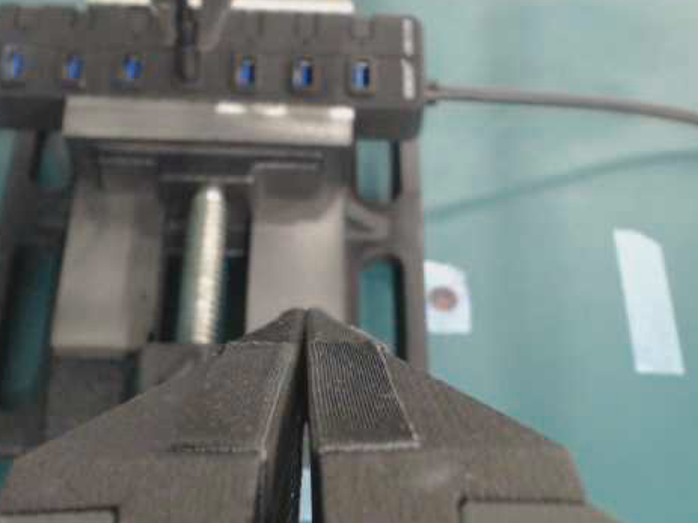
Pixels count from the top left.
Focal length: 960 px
**Find the depth of the hub at (97, 98). In centimeters, please. Answer in JSON.**
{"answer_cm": 33.5}

**At what distance from the camera does the point at (383, 95) appear (centimeters)? Answer in JSON.**
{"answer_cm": 34.3}

**From where this photo was taken, how far away is the point at (297, 59) (centimeters)? Answer in JSON.**
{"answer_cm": 34.8}

**the depth at the point at (525, 205) (centimeters)? Answer in JSON.**
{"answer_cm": 38.8}

**In three-dimensional space, how far apart are the hub at (97, 98) and the point at (525, 205) (centimeters)? Answer in JSON.**
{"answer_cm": 17.1}

**Pick the nearer of the point at (121, 85) and the point at (618, 97). Answer in JSON.**
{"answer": "point at (121, 85)"}

